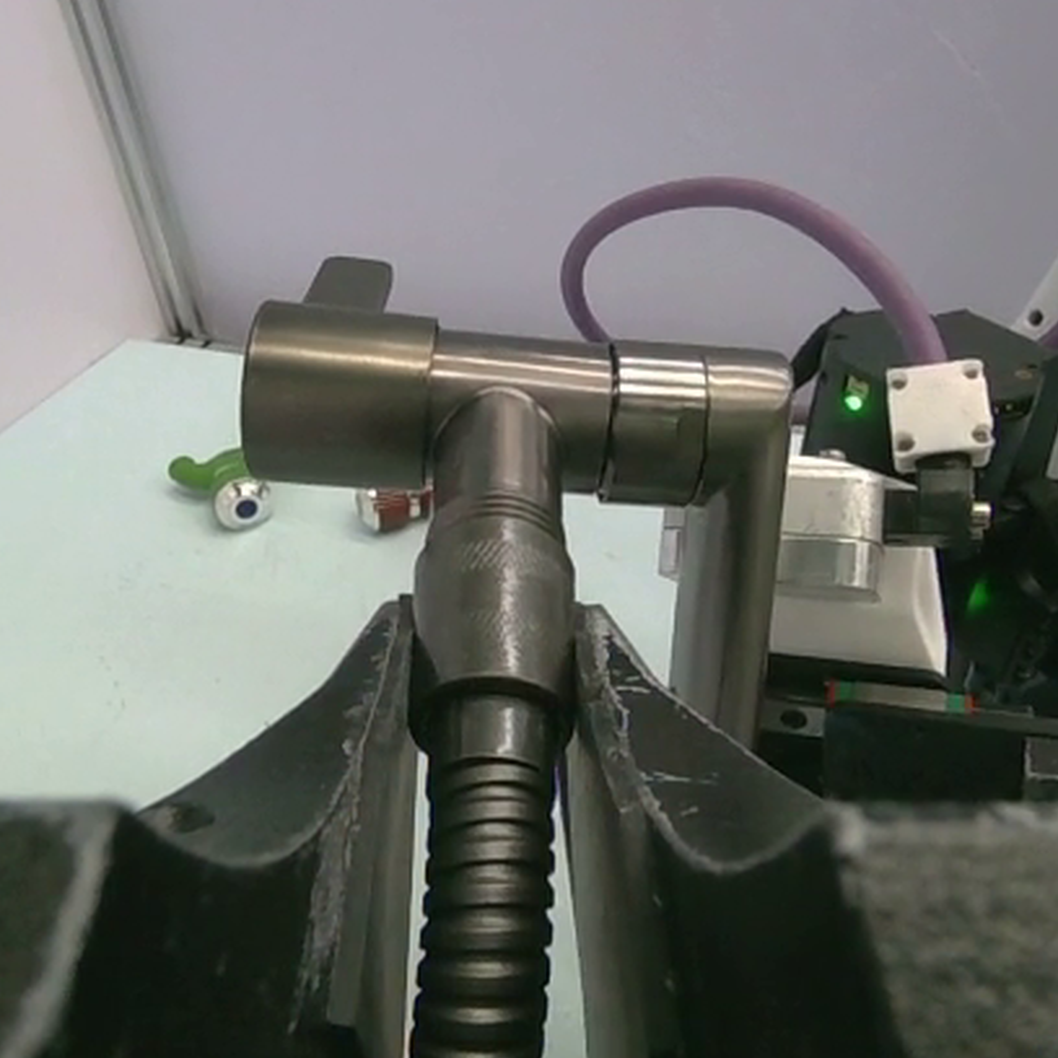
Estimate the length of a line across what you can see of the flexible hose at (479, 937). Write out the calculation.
True span: about 1.4 cm
Edge pixels: (420, 933), (547, 942)
Span in pixels = sqrt((547 - 420)^2 + (942 - 933)^2) = 127 px
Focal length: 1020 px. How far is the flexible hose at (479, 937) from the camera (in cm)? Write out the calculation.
Depth = focal length * true span / span in pixels = 1020 * 1.4 / 127 = 11.2 cm
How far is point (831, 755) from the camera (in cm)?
22.8
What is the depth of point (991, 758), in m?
0.216
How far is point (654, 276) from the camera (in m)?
0.775
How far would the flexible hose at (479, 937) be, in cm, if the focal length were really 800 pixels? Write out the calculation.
Depth = focal length * true span / span in pixels = 800 * 1.4 / 127 = 8.8 cm
